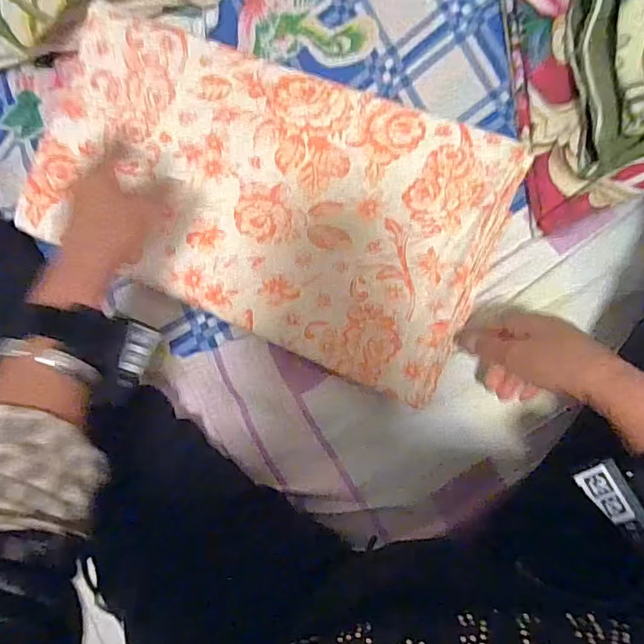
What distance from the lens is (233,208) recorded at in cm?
55.6

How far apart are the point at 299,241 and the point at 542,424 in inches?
11.89

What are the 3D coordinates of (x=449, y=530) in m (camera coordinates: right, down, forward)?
(0.126, 0.206, 0.491)

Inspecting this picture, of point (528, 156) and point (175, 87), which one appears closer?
point (528, 156)

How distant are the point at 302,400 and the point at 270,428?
0.044m

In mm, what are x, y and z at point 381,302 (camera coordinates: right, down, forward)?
(59, -18, 505)

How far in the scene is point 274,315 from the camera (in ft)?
1.731

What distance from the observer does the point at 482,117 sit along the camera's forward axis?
1.817 feet

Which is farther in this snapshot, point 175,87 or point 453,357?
point 175,87

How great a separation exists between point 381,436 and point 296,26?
476 mm

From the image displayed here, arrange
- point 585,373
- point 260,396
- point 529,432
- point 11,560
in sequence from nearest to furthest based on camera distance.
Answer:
point 11,560, point 585,373, point 529,432, point 260,396

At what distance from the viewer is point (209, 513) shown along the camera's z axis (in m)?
0.497

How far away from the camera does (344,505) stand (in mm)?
506

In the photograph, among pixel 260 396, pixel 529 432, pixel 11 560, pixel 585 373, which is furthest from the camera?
pixel 260 396

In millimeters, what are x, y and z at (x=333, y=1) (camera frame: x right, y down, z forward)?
(14, -368, 598)

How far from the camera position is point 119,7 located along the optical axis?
0.582m

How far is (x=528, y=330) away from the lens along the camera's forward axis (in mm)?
412

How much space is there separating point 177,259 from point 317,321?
171mm

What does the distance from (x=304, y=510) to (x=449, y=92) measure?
1.550 feet

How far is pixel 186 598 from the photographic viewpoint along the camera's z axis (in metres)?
0.463

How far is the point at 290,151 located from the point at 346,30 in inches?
6.55

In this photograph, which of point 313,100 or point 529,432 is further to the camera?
point 313,100

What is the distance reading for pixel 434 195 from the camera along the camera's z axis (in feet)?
1.690
